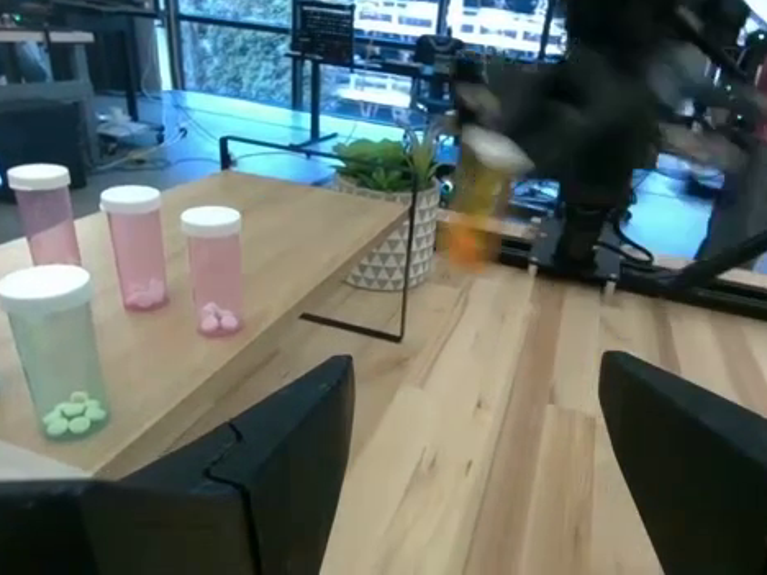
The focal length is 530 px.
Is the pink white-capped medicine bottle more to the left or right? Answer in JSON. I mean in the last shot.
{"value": "left"}
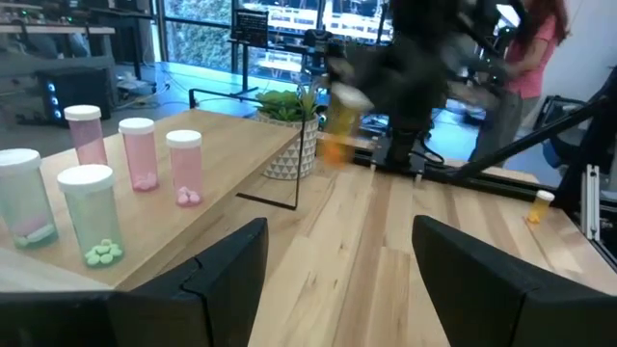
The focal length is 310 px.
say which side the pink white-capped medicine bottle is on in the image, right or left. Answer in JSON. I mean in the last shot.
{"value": "left"}
